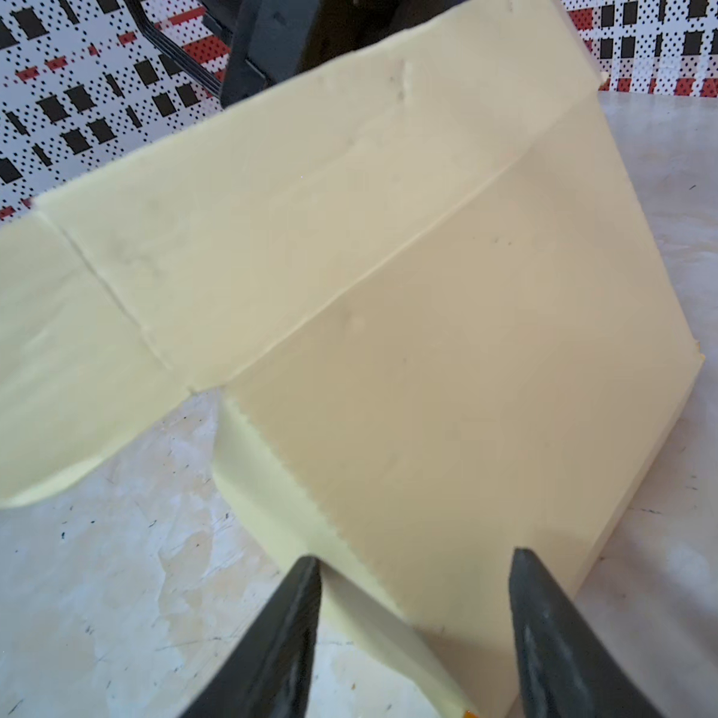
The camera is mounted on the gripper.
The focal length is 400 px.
Say whether the box at (x=420, y=312) is less than 10 cm from the pincer tips.
yes
